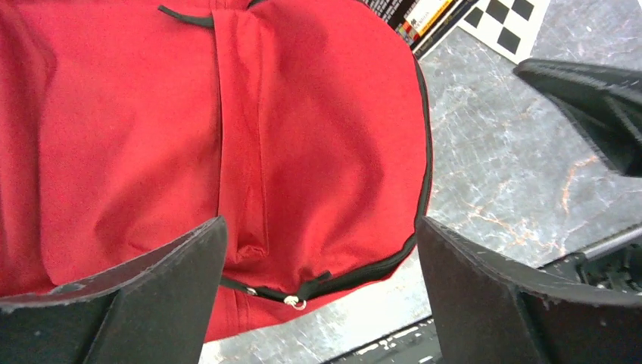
depth of the black zipper @ <429, 152>
Options: 7 centimeters | 31 centimeters | 15 centimeters
=> 31 centimeters
depth of pixel <579, 261>
Options: 97 centimeters | 11 centimeters | 23 centimeters | 47 centimeters
=> 47 centimeters
depth of pixel <507, 308>
Options: 34 centimeters | 7 centimeters | 16 centimeters
=> 7 centimeters
depth of pixel <105, 66>
Options: 14 centimeters | 27 centimeters | 52 centimeters
=> 27 centimeters
